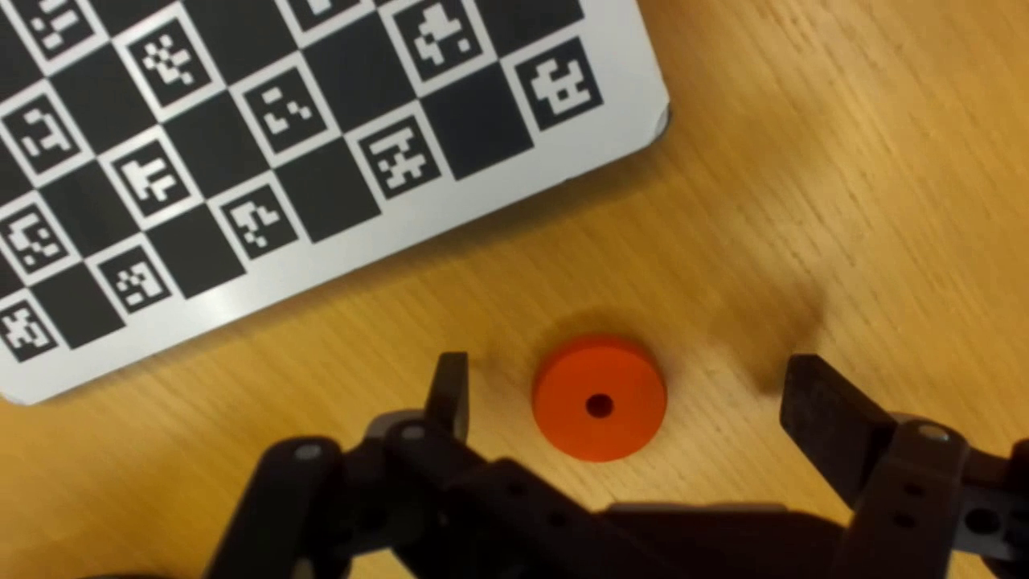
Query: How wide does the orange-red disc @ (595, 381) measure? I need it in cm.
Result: Just about 4 cm.
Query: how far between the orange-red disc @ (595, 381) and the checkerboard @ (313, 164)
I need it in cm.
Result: About 9 cm.
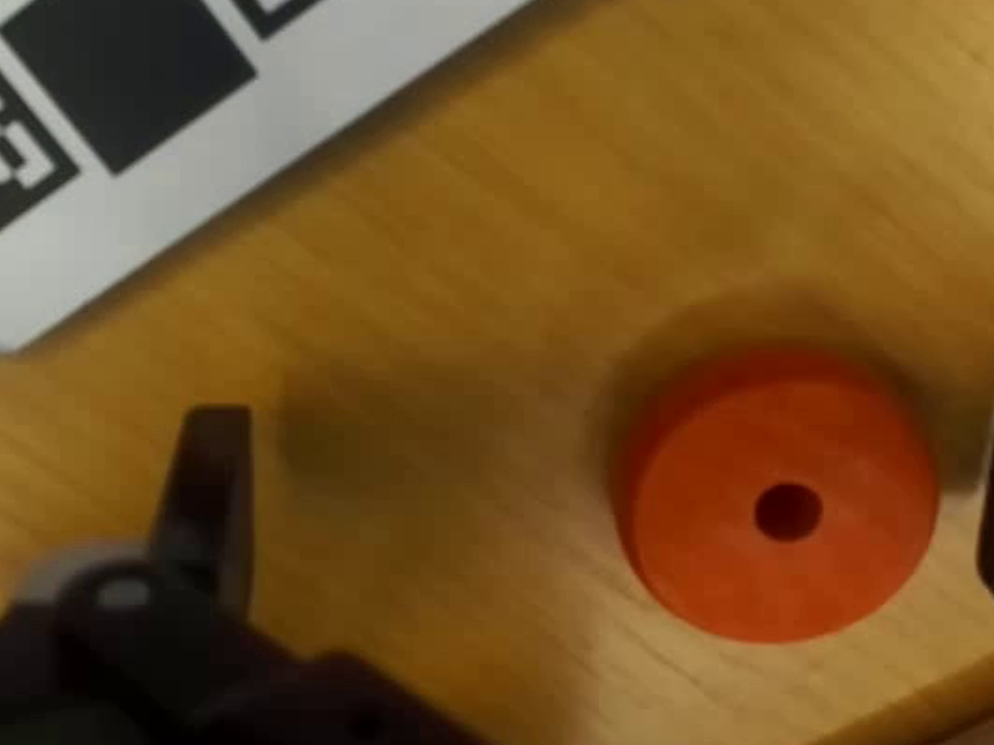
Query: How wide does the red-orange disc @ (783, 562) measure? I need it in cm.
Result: Just about 4 cm.
